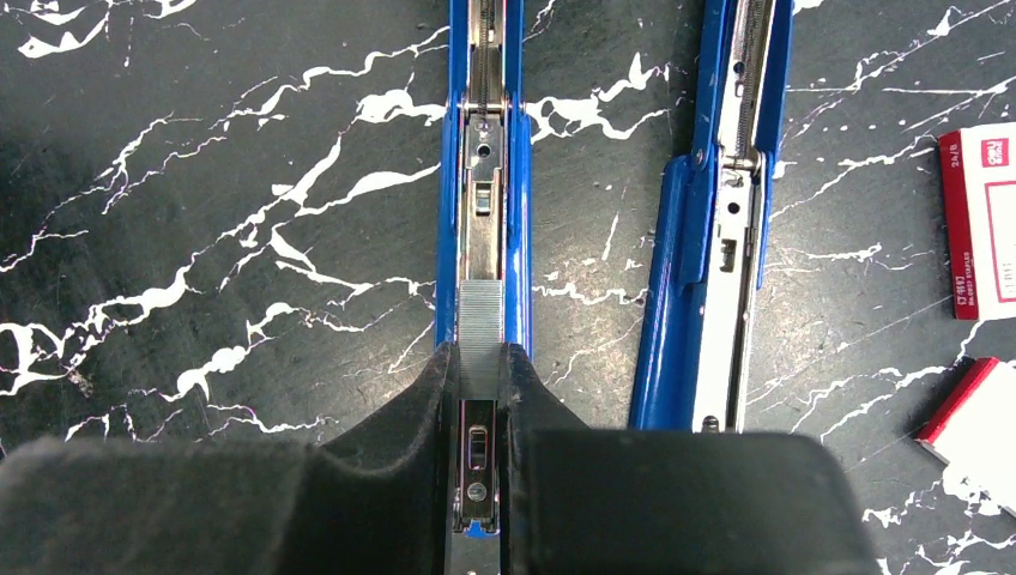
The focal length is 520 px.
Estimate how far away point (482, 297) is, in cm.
14.7
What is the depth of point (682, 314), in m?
0.18
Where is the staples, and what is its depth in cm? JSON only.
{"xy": [482, 314], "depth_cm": 14.7}
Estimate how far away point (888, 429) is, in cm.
19.0
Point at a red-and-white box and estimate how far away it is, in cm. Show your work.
Pixel: (986, 222)
Edge pixels: (977, 126), (977, 320)
Span in the image = 320 - 126 = 194 px
Real span: about 6.8 cm
Distance from the camera = focal length * real span / span in the image = 520 * 6.8 / 194 = 18.2 cm
